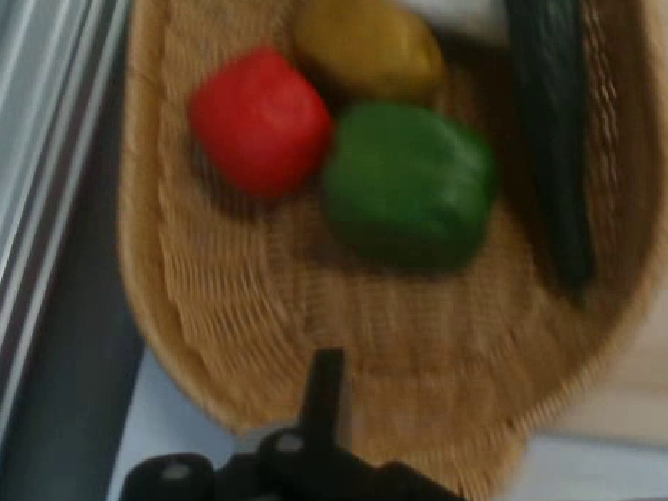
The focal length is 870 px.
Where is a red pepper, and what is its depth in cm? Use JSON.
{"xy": [259, 121], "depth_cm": 42.6}
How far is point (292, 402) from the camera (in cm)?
41.7
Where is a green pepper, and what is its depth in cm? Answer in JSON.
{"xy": [413, 183], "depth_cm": 40.8}
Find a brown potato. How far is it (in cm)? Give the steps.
Position in the image: (369, 42)
Edge pixels: (305, 5), (438, 89)
Apparent size = sqrt((438 - 305)^2 + (89 - 5)^2) = 157 px
Actual size: about 8.5 cm
Depth = focal length * actual size / apparent size = 870 * 8.5 / 157 = 47.1 cm
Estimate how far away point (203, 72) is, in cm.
49.1
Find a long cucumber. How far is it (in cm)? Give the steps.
Position in the image: (543, 63)
Edge pixels: (517, 84), (585, 74)
Apparent size = sqrt((585 - 517)^2 + (84 - 74)^2) = 69 px
Actual size: about 3.3 cm
Depth = focal length * actual size / apparent size = 870 * 3.3 / 69 = 41.6 cm
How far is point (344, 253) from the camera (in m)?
0.46
